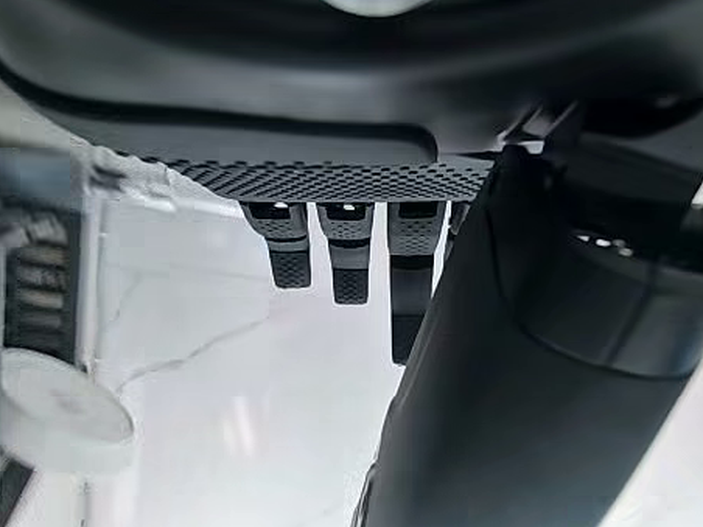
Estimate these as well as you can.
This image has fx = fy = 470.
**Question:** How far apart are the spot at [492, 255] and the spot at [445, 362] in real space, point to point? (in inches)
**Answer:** Approx. 0.8 in.

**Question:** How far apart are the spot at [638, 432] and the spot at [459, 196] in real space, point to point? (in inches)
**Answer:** Approx. 2.4 in.

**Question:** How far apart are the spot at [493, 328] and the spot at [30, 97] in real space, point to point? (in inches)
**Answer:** Approx. 2.6 in.

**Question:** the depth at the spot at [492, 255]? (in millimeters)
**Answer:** Approx. 62 mm.

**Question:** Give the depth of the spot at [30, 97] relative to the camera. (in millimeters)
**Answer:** Approx. 62 mm.

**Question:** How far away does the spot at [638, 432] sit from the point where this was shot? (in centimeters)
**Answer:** Approx. 6.3 cm.

